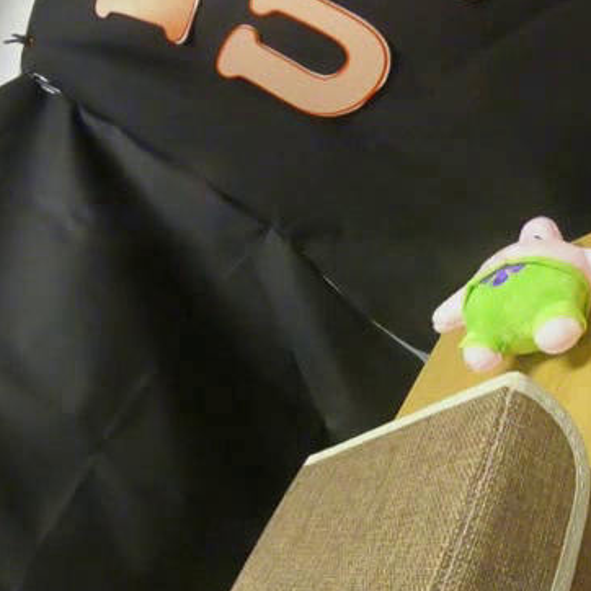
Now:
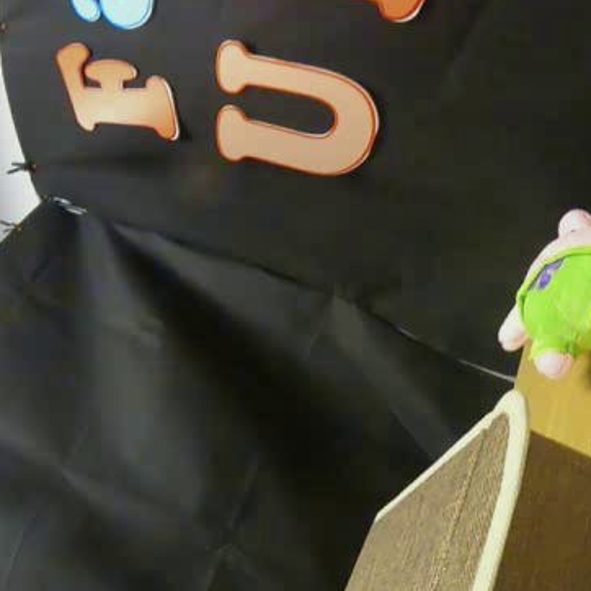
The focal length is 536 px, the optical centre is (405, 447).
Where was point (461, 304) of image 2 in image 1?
[392, 269]
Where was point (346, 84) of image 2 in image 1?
[373, 36]
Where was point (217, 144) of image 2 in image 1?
[217, 58]
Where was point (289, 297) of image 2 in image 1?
[226, 221]
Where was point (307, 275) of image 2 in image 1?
[251, 202]
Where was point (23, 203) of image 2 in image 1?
[4, 72]
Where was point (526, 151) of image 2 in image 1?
[520, 146]
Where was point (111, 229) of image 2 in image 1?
[77, 114]
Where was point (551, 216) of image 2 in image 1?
[518, 216]
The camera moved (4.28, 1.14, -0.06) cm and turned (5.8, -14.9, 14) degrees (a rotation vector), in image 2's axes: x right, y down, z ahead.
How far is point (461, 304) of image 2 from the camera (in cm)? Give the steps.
Same point in image 1: (392, 269)
Lens distortion: too large to triangulate
Depth ≈ 105.9 cm
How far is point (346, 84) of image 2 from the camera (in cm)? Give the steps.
Same point in image 1: (373, 36)
Lens distortion: too large to triangulate
Depth ≈ 63.3 cm
